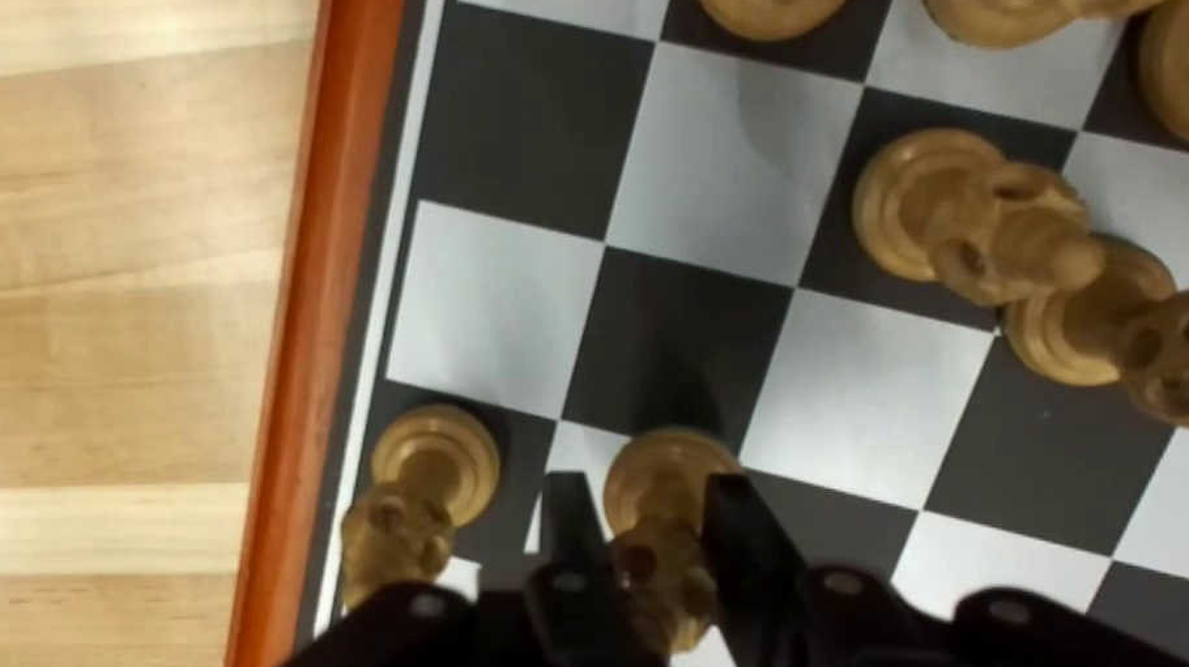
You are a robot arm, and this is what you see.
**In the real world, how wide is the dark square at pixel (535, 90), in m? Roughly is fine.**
Roughly 0.04 meters.

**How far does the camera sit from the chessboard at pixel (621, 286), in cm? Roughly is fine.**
Maybe 20 centimeters.

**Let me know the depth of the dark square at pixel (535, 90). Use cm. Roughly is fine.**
Estimated at 19 centimeters.

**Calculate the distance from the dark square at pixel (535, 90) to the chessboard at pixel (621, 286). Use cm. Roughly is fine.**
They're about 4 centimeters apart.

